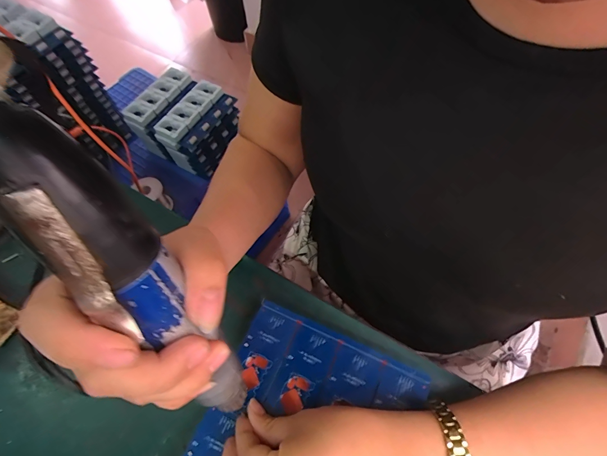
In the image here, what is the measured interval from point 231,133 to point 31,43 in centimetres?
38.9

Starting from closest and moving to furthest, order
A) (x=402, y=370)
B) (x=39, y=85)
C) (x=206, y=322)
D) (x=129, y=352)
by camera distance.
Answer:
(x=129, y=352), (x=206, y=322), (x=402, y=370), (x=39, y=85)

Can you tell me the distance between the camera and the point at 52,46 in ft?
2.001

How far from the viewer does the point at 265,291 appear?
13.44 inches

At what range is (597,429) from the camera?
22.4 cm

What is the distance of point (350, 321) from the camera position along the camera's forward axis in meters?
0.323

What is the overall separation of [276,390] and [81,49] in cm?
74.3

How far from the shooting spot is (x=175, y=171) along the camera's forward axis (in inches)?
35.80

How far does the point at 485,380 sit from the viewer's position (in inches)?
16.66

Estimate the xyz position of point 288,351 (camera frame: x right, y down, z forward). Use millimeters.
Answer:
(-13, 109, 294)

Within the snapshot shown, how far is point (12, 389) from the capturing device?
30.1 cm

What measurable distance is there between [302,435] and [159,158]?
811mm

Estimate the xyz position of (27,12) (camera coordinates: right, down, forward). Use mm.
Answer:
(-517, -403, 625)

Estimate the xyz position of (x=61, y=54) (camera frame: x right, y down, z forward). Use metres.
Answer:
(-0.447, -0.319, 0.617)

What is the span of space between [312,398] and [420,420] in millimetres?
87

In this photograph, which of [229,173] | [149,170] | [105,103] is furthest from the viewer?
[149,170]

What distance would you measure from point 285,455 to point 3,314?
0.312m

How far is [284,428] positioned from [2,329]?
286 millimetres

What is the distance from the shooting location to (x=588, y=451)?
0.221 meters

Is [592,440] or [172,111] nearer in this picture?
[592,440]

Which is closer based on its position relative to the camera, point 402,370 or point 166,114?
point 402,370

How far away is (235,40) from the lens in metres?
1.929

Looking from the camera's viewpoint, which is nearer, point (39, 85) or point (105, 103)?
point (39, 85)
